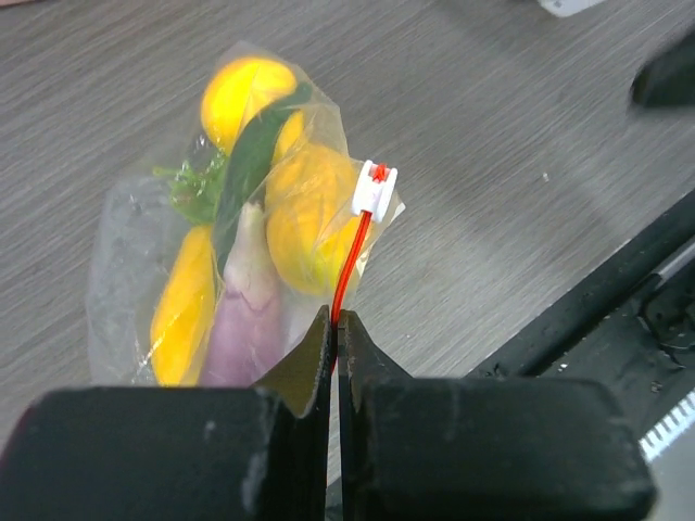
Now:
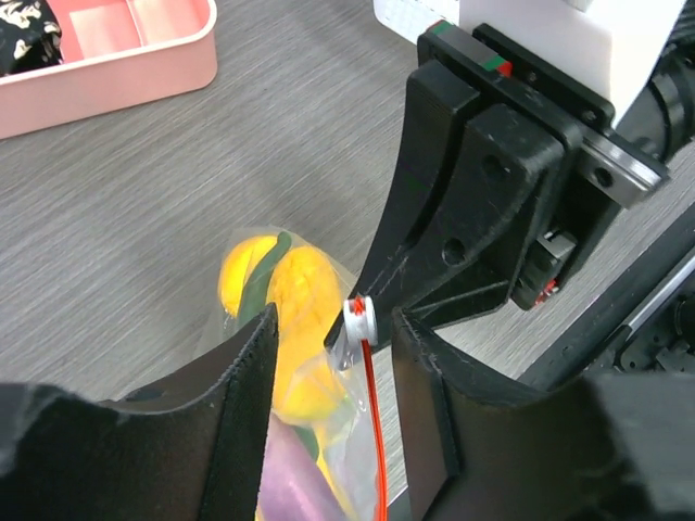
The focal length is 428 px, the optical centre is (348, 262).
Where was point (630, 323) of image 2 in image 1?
[660, 272]
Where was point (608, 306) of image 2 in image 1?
[638, 253]
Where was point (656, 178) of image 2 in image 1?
moved
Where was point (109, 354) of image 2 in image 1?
[84, 265]
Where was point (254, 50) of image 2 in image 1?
out of view
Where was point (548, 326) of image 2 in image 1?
[569, 269]
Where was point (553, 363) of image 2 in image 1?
[570, 309]
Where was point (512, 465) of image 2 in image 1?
on the gripper
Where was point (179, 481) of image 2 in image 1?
on the gripper
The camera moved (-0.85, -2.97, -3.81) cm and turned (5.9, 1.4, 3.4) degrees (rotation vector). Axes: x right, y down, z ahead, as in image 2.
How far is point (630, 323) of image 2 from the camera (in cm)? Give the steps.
Same point in image 1: (660, 272)
Lens distortion: small
Corrected for the turn = (660, 272) rotated by (-5.9, -1.4, -3.4) degrees = (647, 298)
Disparity in y = 298 - 323 = -25 px
Pixels from centre = 298 - 262 = 36 px
Depth = (focal length × move down - pixels from centre × move ahead) / disparity = (428 × (-2.97) - 36 × (-3.81)) / (-25) = (-1271.16 - (-137.16)) / (-25) = -1134 / (-25) = 45.4 cm
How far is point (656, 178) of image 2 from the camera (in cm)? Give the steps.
Same point in image 1: it moved, so can't triangulate
Depth by eye ≈ 10.3 cm
